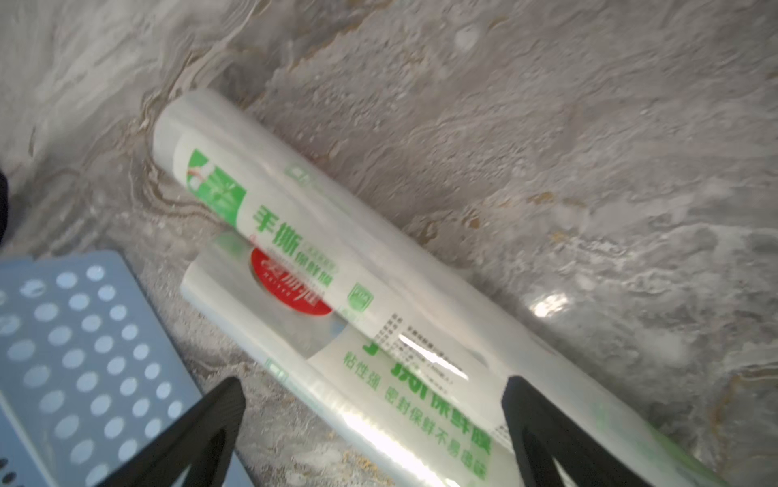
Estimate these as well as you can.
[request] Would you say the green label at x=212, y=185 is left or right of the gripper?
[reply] left
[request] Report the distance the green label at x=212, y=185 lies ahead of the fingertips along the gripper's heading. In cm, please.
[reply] 7.1 cm
